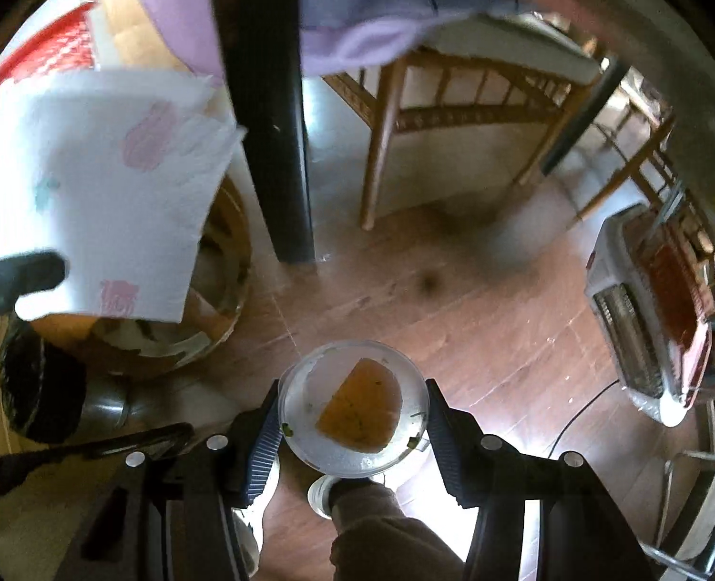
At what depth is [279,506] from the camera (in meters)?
0.444

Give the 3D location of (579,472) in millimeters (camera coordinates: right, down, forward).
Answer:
(71, 55, 59)

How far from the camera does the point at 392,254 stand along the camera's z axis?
0.634 metres

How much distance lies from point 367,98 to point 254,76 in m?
0.235

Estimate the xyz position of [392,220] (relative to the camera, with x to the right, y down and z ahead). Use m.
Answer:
(0.081, -0.164, 0.668)

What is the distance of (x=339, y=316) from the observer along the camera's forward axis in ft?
1.887

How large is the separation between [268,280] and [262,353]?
6.09 inches

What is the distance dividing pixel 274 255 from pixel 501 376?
552 millimetres

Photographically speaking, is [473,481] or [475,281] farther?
[475,281]

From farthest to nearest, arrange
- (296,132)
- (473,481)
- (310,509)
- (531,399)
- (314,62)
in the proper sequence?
(531,399)
(310,509)
(296,132)
(314,62)
(473,481)

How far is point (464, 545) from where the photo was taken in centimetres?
42.7

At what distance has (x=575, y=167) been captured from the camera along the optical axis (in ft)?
2.833

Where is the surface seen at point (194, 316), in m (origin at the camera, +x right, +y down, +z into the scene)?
(-0.209, 0.030, 0.335)

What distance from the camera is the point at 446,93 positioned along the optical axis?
1.241ft

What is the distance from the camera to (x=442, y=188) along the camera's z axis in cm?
72.1

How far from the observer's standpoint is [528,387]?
0.545 metres

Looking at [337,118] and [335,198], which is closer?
[335,198]

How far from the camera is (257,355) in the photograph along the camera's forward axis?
1.753 ft

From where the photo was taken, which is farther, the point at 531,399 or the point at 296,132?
the point at 531,399

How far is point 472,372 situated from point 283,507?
0.471 m

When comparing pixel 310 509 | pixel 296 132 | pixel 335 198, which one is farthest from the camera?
pixel 335 198

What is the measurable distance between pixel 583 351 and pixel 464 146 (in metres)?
0.691

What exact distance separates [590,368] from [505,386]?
0.296 metres
